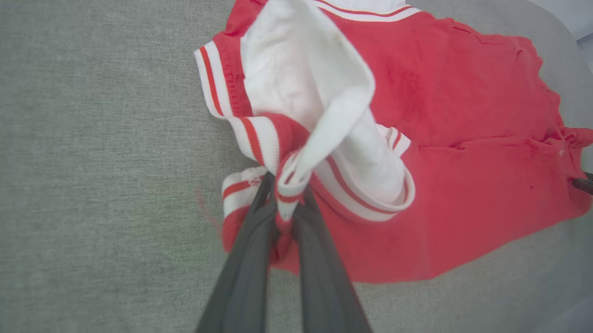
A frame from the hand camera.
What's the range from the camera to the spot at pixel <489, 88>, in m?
About 0.24 m.
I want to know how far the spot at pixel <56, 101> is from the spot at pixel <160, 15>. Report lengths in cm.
Around 9 cm, point to point.
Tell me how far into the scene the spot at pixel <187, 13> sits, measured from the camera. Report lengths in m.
0.17 m.
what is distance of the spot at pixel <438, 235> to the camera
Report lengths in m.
Somewhere near 0.18 m.
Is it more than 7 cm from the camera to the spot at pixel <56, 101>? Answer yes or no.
yes
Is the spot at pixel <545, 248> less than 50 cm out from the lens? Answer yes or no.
yes
